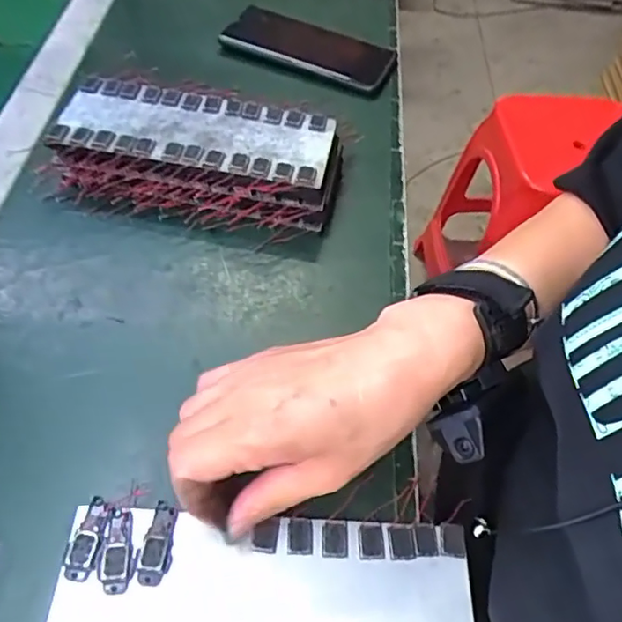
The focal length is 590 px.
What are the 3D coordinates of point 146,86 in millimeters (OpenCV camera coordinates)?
(-127, -174, 455)

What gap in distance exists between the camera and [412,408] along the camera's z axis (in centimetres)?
27.2

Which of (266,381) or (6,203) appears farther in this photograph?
(6,203)

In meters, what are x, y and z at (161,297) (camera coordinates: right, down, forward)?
(-0.101, -0.009, 0.398)

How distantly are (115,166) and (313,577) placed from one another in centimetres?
30.3

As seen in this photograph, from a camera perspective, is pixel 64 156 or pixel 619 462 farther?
pixel 64 156

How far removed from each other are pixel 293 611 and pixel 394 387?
4.76 inches

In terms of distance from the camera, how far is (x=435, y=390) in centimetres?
27.6

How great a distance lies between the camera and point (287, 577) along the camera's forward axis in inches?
11.51

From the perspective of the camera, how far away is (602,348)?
0.734 feet

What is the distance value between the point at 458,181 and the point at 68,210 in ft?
3.090

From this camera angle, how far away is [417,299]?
1.019 ft

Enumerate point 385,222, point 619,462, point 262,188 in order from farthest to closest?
point 385,222
point 262,188
point 619,462

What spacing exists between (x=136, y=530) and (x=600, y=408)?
225 millimetres

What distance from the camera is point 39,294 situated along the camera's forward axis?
38.8cm

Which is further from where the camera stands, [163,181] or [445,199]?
[445,199]

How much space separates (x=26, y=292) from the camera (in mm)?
389

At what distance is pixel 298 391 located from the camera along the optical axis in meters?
0.267

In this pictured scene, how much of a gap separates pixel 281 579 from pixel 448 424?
0.116 metres

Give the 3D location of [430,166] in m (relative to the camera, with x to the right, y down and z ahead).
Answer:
(0.318, -0.387, 1.566)

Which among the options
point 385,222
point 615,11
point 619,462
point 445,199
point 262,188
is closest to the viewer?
point 619,462

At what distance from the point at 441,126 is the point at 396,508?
144.9cm

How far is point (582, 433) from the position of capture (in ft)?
0.768
